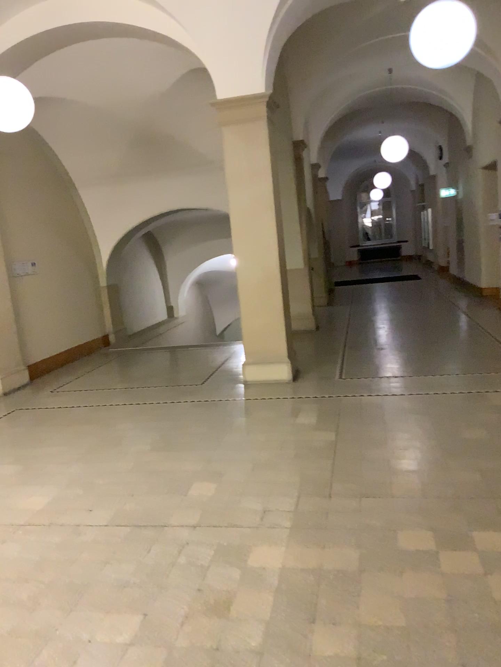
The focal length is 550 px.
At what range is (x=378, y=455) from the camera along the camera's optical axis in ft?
13.6

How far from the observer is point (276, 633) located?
2.41 meters

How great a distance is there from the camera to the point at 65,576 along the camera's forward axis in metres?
2.99

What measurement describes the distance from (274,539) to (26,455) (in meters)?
2.71

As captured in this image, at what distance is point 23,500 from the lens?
13.1 feet

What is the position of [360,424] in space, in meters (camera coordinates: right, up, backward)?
(0.96, -0.86, -4.80)

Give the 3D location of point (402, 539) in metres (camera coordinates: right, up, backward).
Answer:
(0.84, -1.17, -3.03)

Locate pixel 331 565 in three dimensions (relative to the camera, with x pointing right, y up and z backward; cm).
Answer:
(42, -124, -285)

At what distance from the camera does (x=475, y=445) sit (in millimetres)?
4184

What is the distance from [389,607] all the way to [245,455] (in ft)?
6.71

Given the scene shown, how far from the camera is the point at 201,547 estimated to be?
3.14 m

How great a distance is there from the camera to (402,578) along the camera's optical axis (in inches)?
106

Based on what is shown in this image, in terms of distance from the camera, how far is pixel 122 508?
3.70 m

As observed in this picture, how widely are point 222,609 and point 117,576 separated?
2.19ft

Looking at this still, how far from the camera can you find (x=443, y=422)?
4680mm

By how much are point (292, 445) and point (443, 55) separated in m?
3.32
